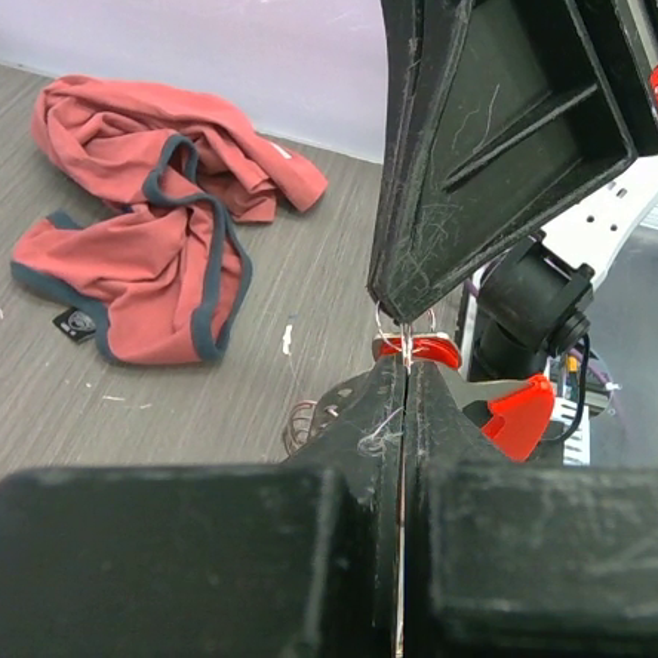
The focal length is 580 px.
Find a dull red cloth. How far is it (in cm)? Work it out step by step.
Location: (171, 157)
Edge pixels: (41, 151), (248, 279)
Size in pixels = sqrt((248 - 41)^2 + (279 - 151)^2) = 243 px
Actual size: about 24.1 cm
Distance = focal length * actual size / size in pixels = 580 * 24.1 / 243 = 57.5 cm
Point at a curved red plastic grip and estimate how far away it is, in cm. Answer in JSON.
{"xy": [520, 420], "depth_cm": 19.6}
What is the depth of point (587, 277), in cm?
42.9
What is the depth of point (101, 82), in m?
0.59
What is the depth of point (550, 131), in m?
0.16
